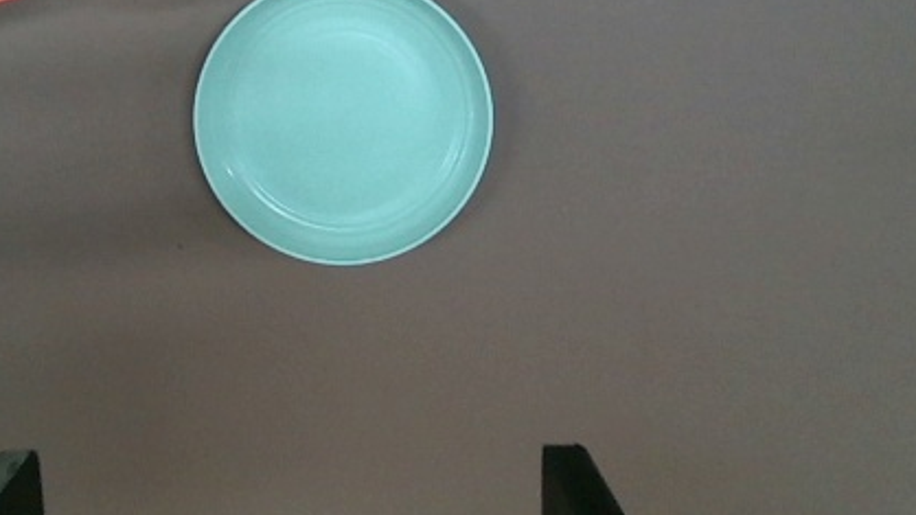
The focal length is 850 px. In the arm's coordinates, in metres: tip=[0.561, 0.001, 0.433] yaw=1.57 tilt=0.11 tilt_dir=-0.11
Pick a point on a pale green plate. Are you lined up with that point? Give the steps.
Pale green plate: pixel (340, 108)
Where the gripper would land: (349, 76)
Gap right in the picture ≈ -0.006 m
Gap up in the picture ≈ -0.022 m
Picture right, in the arm's axes = (cos(yaw), sin(yaw)) = (cos(1.57), sin(1.57)) = (0.001, 1.000)
Picture up, in the arm's axes = (-sin(yaw), cos(yaw)) = (-1.000, 0.001)
Move = gap right × picture right + gap up × picture up = -0.006 × (0.001, 1.000) + (-0.022) × (-1.000, 0.001) = (0.022, -0.006) m
Target = tip + move = (0.561, 0.001) + (0.022, -0.006) = (0.583, -0.005) m
Distance to move = √(0.022² + (-0.006)²) = 0.023 m
Lined up (within 0.02 m)? 0.023 ≥ 0.02, so no
